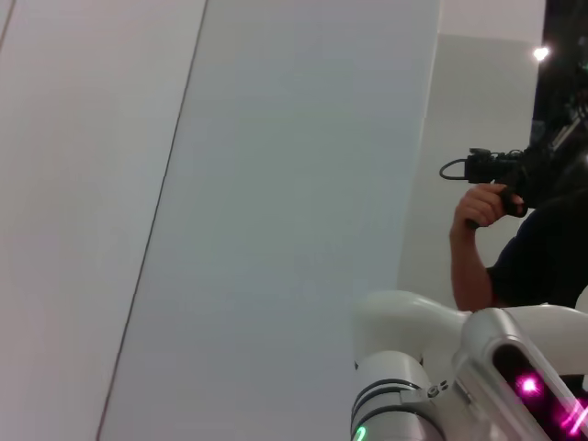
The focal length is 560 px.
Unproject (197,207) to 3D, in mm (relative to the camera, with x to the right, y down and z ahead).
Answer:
(-134, -24, 836)

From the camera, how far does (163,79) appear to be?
0.82 m

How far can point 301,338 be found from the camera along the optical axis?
77.7 cm

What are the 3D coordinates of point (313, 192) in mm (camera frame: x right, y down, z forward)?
(38, -45, 818)

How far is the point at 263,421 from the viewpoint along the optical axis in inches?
30.01

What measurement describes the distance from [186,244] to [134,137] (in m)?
0.17

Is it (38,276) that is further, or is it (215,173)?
(215,173)

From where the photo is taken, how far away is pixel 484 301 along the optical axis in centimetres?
96.6

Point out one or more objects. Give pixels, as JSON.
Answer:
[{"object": "person", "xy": [514, 239]}]

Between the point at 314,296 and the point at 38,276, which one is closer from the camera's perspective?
the point at 38,276

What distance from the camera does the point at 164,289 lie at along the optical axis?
0.81 meters

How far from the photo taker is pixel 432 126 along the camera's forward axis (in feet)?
5.65

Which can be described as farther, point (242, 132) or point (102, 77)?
point (242, 132)

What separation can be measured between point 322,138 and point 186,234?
0.25 meters

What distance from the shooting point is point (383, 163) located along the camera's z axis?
2.674ft

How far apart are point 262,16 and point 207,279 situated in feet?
1.41

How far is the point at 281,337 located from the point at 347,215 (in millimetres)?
197

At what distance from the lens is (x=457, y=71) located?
69.30 inches
